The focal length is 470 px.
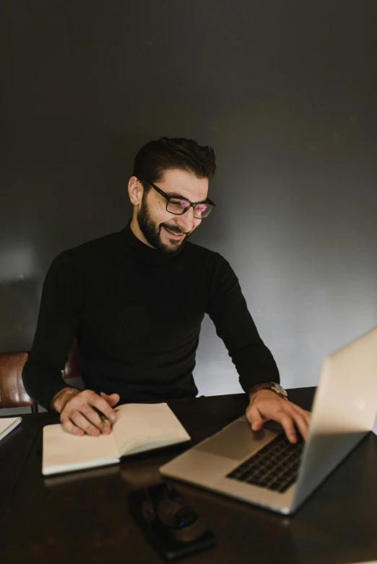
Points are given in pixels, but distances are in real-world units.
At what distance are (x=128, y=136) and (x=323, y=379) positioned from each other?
158cm

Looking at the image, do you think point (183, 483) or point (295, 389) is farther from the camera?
point (295, 389)

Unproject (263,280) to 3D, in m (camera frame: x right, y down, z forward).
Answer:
(0.35, -0.01, 2.16)

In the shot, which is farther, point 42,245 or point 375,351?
point 42,245

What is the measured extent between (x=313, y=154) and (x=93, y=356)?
1.36m

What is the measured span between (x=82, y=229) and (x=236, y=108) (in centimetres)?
85

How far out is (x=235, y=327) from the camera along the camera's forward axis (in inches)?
59.9

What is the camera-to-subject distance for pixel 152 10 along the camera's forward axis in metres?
1.90

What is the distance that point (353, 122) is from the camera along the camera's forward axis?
84.4 inches

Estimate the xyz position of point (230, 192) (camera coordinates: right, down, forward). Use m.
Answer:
(0.18, -0.40, 2.07)

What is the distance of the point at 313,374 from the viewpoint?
226cm

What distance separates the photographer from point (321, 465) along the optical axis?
748 millimetres

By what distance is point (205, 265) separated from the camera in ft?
5.38

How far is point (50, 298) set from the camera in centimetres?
141

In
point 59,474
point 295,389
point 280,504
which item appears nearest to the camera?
point 280,504

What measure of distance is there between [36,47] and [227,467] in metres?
1.75

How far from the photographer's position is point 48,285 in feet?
4.74

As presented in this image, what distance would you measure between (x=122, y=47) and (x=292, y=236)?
1094 millimetres

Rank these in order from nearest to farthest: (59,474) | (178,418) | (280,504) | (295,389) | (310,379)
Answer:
(280,504), (59,474), (178,418), (295,389), (310,379)

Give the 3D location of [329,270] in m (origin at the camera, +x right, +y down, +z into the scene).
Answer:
(0.67, -0.06, 2.22)

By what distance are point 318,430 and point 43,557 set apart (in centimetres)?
41

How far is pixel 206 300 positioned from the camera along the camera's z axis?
1607 millimetres

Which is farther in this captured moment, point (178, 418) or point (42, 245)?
point (42, 245)
